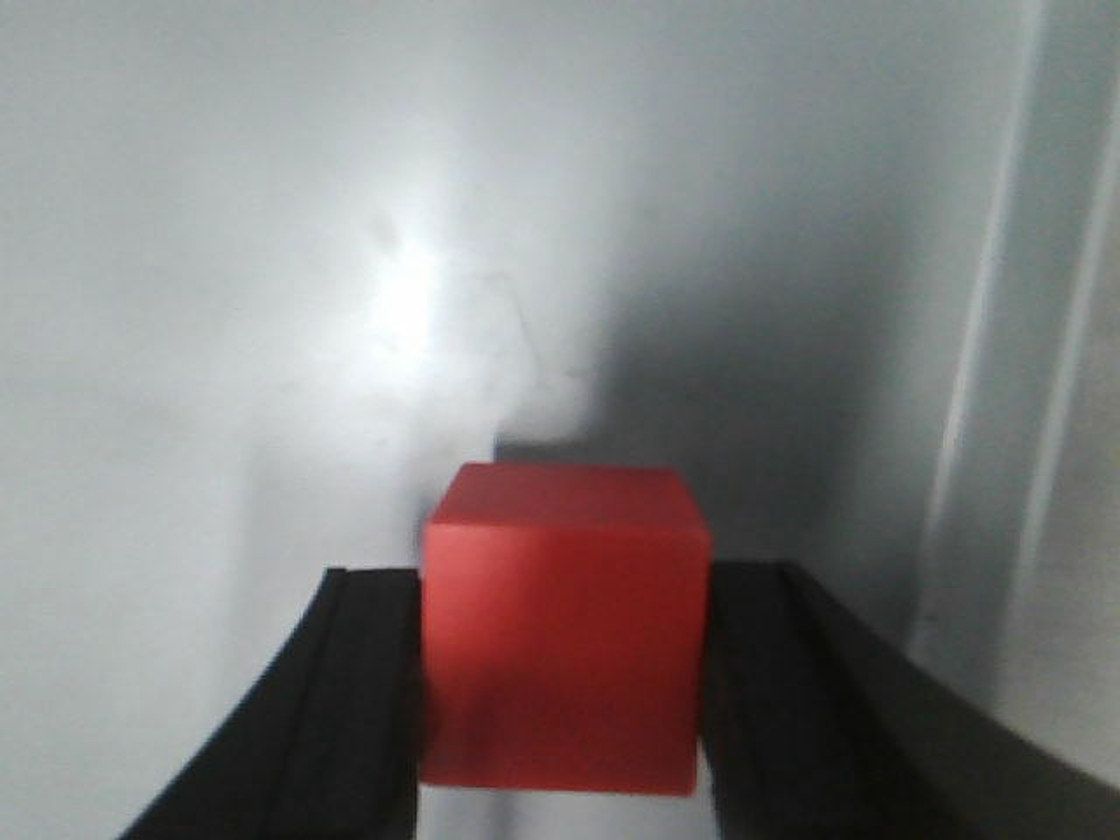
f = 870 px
<question>Does the red block @ column 566, row 573 measure wider than 3 in across?</question>
<answer>no</answer>
